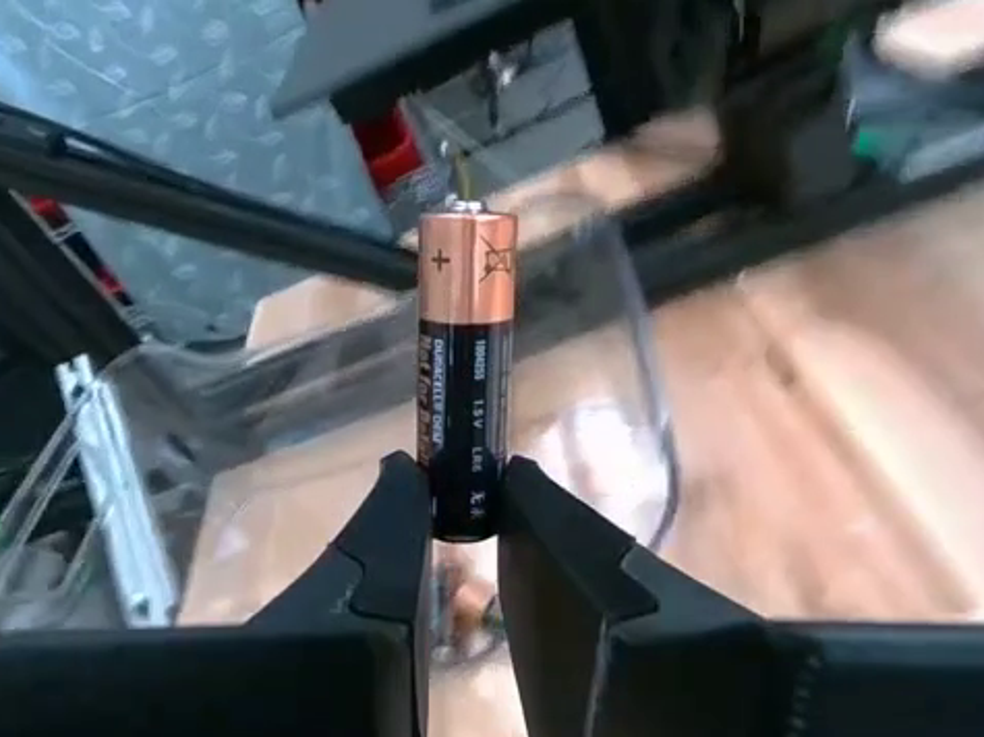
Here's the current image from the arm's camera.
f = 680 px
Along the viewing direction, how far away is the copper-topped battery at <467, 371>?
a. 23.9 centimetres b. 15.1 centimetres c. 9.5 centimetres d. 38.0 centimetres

c. 9.5 centimetres

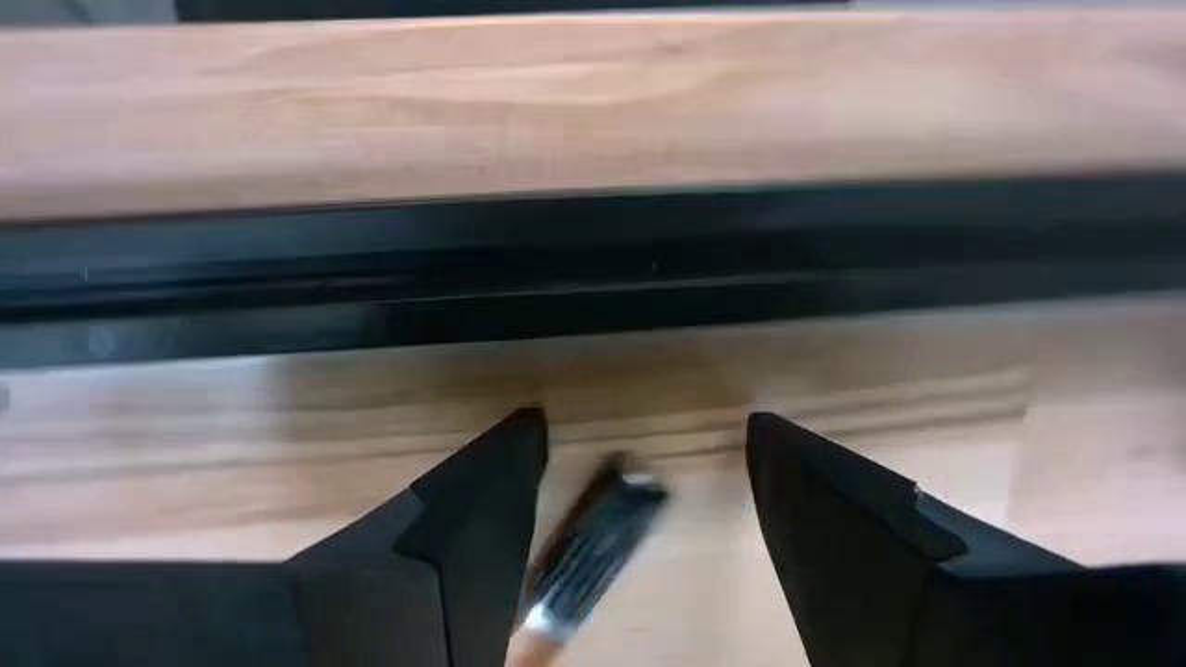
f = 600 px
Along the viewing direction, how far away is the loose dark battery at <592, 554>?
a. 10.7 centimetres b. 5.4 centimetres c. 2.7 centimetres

a. 10.7 centimetres

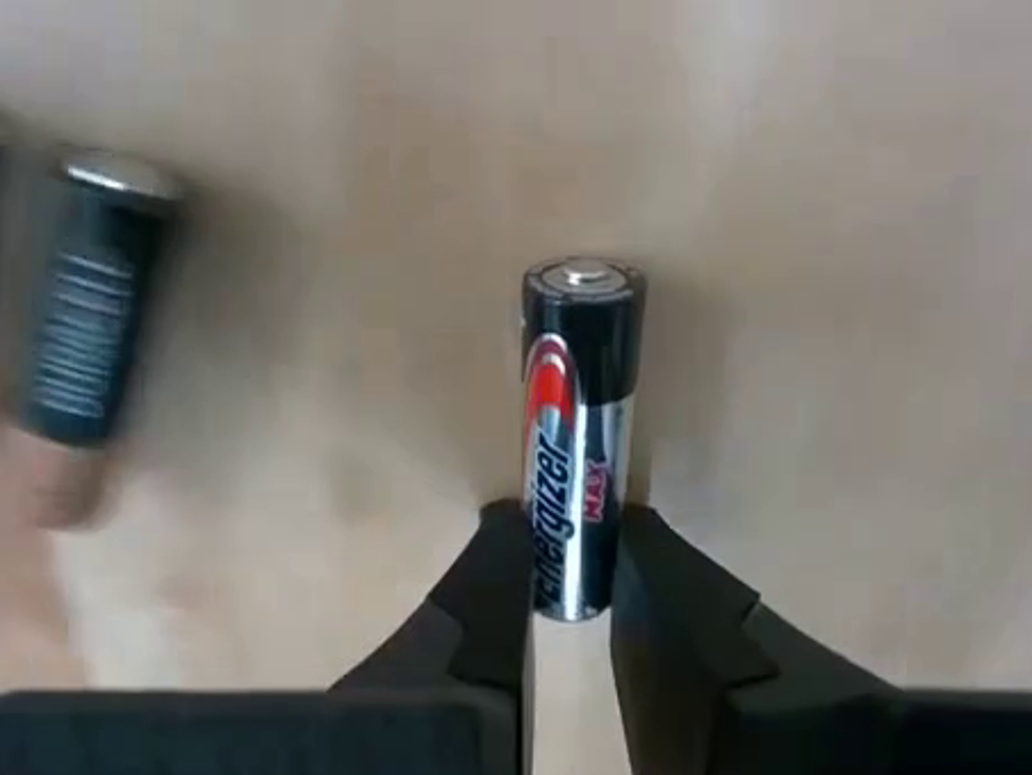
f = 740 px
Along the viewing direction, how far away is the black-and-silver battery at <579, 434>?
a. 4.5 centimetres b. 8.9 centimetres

b. 8.9 centimetres

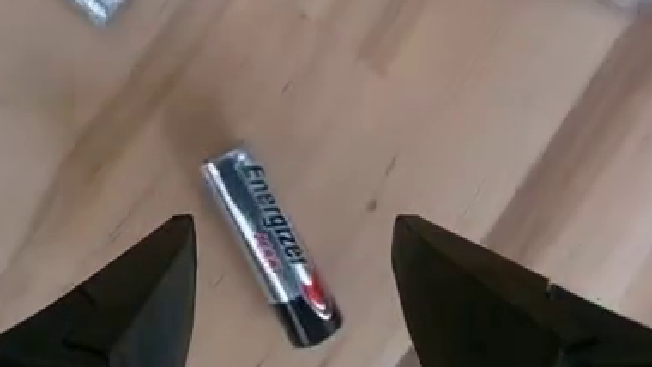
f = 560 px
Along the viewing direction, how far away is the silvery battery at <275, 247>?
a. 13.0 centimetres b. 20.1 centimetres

a. 13.0 centimetres

